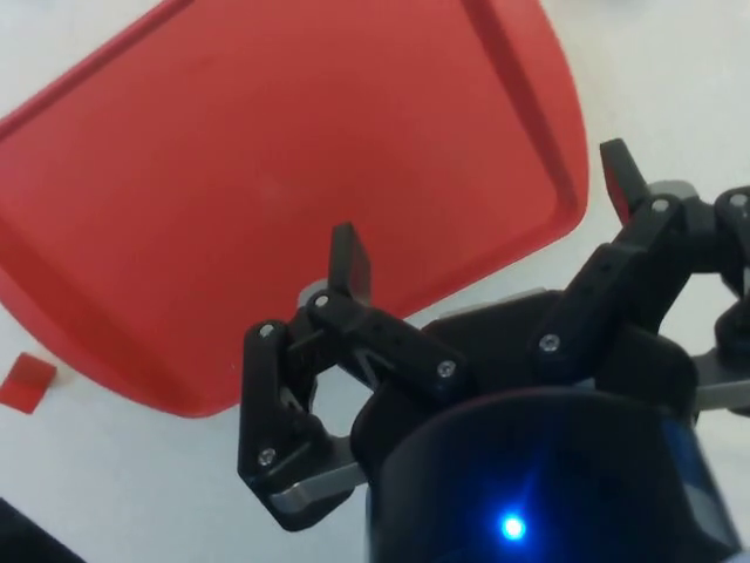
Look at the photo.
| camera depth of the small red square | 534 mm |
